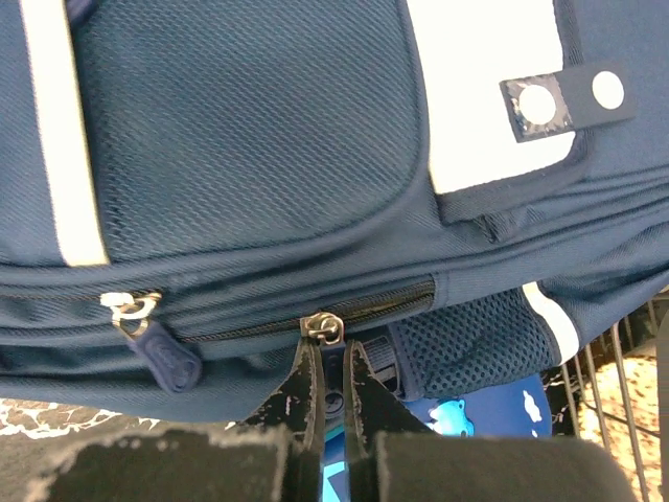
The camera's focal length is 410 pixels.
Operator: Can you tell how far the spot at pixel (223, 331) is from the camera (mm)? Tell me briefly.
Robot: It's 132 mm away.
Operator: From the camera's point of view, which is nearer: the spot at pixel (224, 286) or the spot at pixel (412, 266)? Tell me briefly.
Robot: The closer one is the spot at pixel (224, 286).
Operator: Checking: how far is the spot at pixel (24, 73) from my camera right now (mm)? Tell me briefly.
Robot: I'd estimate 103 mm.
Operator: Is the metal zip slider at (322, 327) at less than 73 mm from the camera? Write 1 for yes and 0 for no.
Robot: 0
